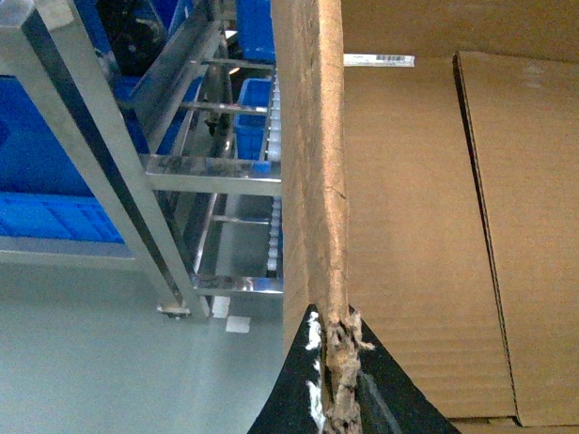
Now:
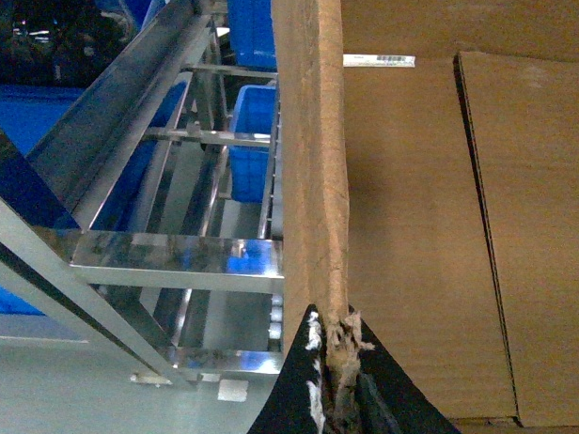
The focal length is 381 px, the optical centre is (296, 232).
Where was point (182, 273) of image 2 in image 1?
[216, 178]
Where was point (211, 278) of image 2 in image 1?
[235, 181]
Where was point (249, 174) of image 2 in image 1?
[251, 147]
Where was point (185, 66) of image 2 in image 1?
[203, 60]
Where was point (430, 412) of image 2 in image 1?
on the gripper
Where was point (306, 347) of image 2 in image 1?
on the gripper
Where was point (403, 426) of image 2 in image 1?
on the gripper
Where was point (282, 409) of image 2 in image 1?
on the gripper
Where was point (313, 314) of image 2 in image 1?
on the gripper
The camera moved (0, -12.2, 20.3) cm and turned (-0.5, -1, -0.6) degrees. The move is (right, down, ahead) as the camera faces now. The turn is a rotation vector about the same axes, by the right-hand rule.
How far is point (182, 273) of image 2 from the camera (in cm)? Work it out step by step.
Match in image 1: (216, 178)
Lens distortion: small
Corrected for the turn = (216, 178) rotated by (0.5, 1, 0.6) degrees = (223, 174)
Parallax in y = 174 − 273 = -99 px
Pixels from centre = 174 − 232 = -58 px
Depth = (focal length × move down − pixels from centre × move ahead) ÷ parallax = (381 × (-12.2) − (-58) × 20.3) ÷ (-99) = (-4648.2 − (-1177.4)) ÷ (-99) = -3470.8 ÷ (-99) = 35.1 cm
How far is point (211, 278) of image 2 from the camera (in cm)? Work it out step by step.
Match in image 1: (235, 181)
Lens distortion: small
Corrected for the turn = (235, 181) rotated by (0.5, 1, 0.6) degrees = (242, 177)
Parallax in y = 177 − 278 = -101 px
Pixels from centre = 177 − 232 = -55 px
Depth = (focal length × move down − pixels from centre × move ahead) ÷ parallax = (381 × (-12.2) − (-55) × 20.3) ÷ (-101) = (-4648.2 − (-1116.5)) ÷ (-101) = -3531.7 ÷ (-101) = 35.0 cm
